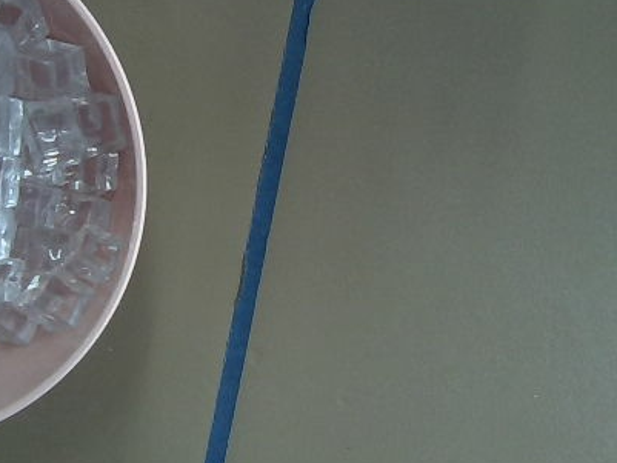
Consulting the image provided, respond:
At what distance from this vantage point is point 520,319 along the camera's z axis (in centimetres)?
36.7

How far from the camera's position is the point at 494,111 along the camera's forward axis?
35.4cm

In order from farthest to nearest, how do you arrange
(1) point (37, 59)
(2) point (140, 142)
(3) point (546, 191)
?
(3) point (546, 191), (1) point (37, 59), (2) point (140, 142)

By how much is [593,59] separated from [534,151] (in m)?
0.052

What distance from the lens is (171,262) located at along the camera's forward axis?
352mm

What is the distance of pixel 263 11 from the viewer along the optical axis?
34.2cm

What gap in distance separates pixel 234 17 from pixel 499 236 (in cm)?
16.9

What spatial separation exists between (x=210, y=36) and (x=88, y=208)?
10.5 cm

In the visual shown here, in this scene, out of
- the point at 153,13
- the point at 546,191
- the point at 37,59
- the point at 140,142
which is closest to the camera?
the point at 140,142

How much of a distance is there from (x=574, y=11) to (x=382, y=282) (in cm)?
16.1

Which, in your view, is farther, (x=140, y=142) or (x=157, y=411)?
(x=157, y=411)

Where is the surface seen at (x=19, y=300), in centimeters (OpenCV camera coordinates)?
(-12.6, 3.0, 30.3)

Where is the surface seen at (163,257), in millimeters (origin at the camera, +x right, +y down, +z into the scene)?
(-72, 13, 352)

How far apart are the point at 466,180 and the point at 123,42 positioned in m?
0.182

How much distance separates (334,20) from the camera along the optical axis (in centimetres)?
34.5

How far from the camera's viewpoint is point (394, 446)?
370 mm

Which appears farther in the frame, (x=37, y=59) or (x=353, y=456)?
(x=353, y=456)

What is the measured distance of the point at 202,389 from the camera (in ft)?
1.183

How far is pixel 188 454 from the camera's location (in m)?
0.364

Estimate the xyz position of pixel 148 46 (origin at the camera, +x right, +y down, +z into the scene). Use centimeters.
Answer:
(-7.8, -9.0, 34.0)

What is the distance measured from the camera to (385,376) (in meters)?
0.366

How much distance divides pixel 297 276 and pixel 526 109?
0.139 meters
